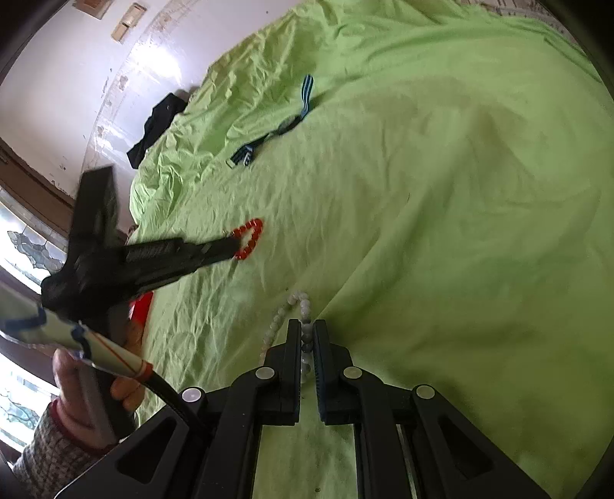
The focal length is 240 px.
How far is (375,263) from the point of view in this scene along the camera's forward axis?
12.1 cm

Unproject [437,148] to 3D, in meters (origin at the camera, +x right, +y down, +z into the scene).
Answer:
(0.091, -0.079, 0.126)

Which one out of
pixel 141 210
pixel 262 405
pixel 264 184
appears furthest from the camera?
pixel 141 210

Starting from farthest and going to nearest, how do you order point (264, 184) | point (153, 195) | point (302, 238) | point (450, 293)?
point (153, 195) → point (264, 184) → point (302, 238) → point (450, 293)

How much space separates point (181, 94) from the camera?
1.998 feet

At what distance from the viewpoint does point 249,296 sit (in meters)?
0.189

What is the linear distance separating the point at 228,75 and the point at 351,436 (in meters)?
0.605

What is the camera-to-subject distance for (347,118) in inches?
8.90

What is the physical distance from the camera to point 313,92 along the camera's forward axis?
319 millimetres

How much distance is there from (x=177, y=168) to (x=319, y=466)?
0.670 m

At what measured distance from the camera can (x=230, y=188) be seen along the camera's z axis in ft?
1.115

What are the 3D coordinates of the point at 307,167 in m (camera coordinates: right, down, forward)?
(0.004, -0.101, 0.231)

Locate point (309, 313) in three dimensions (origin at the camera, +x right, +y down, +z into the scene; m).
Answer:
(0.004, 0.029, 0.136)

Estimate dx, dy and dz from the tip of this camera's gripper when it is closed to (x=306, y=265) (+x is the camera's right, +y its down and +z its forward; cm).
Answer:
(0.1, -3.6, 3.6)

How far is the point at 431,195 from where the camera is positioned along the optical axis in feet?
0.373

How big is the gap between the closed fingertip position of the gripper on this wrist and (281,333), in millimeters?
27

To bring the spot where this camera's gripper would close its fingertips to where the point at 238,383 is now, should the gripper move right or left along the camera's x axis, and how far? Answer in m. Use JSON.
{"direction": "left", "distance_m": 0.023}

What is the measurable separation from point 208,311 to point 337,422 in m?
0.189

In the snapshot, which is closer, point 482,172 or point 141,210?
point 482,172

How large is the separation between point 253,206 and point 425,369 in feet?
0.795

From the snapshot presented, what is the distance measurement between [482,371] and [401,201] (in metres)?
0.107

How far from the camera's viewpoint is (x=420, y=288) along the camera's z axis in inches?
4.06

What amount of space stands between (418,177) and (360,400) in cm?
13.1

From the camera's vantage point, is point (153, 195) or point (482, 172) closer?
point (482, 172)

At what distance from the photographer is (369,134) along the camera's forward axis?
18.5 centimetres

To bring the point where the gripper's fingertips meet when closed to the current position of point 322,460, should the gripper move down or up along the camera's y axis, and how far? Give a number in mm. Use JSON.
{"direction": "down", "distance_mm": 58}

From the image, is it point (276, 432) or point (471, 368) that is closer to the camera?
point (471, 368)
